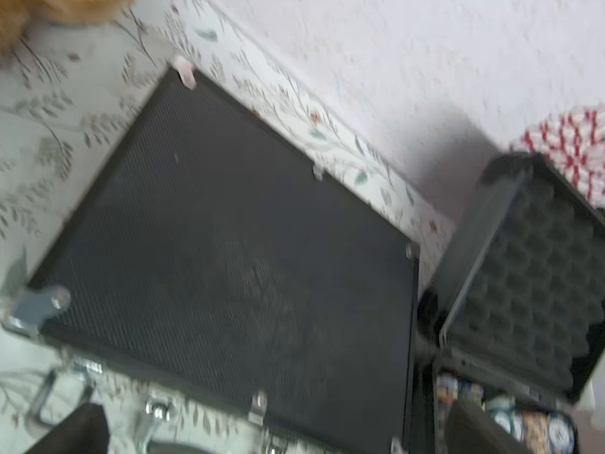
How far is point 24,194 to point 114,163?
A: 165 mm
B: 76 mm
B
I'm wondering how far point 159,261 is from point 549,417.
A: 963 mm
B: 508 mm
B
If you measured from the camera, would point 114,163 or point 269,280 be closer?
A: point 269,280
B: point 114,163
B
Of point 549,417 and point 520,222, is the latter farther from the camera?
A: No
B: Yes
A
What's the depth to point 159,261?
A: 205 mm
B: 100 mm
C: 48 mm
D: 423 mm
A
